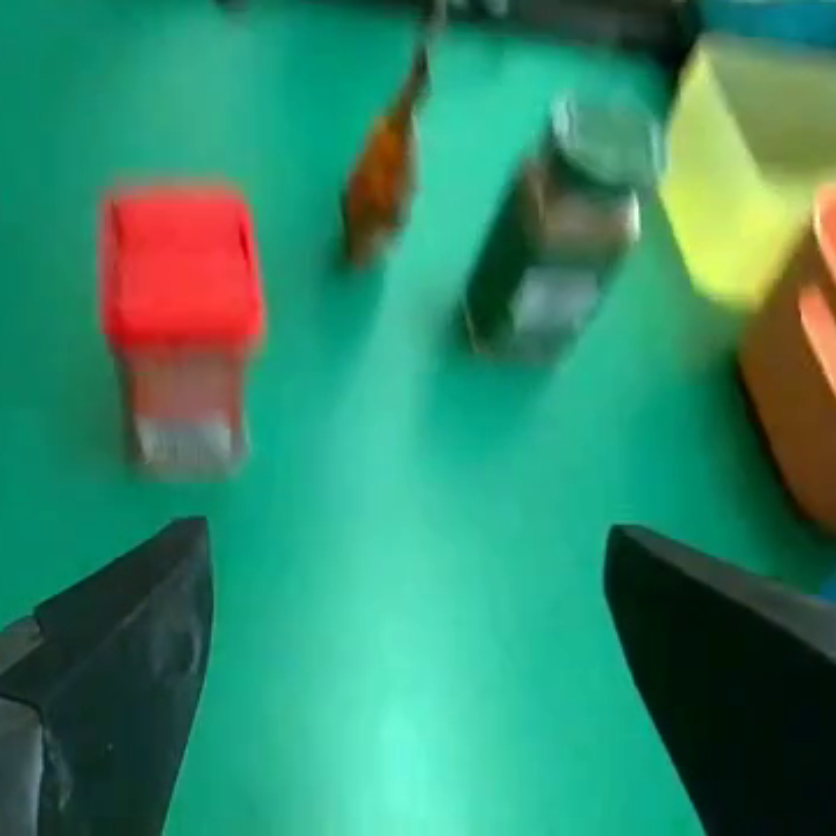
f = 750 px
(1) Picture the camera frozen in place: which way must the green jar move to reach the horizontal centre of the image?
Solution: left
(2) Estimate the width of the green jar: is it below 100 millimetres?
Solution: yes
